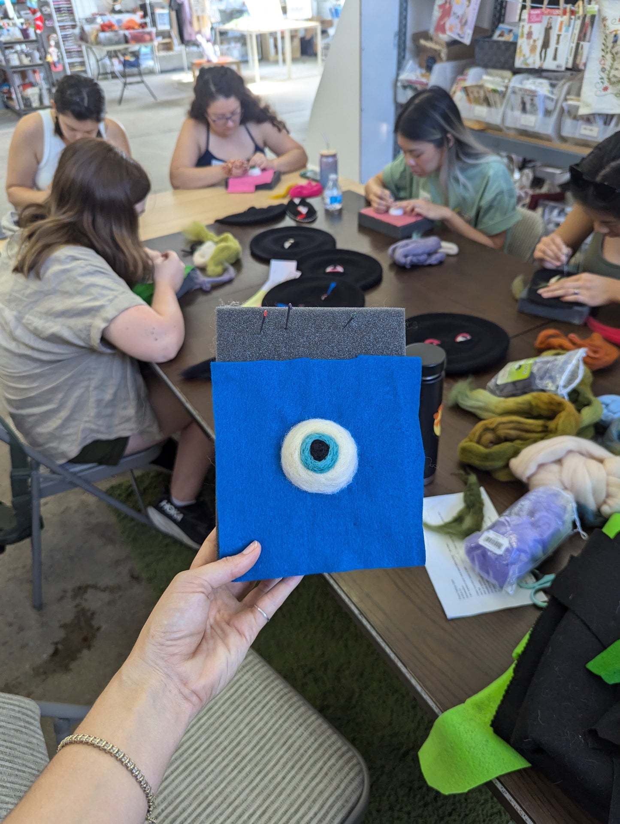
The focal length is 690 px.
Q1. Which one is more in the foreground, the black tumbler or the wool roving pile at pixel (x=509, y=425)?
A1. the black tumbler

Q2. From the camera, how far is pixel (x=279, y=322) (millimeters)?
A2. about 599 millimeters

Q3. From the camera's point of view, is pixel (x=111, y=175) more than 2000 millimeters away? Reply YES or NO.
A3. NO

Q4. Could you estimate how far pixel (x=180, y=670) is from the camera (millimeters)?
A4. about 620 millimeters

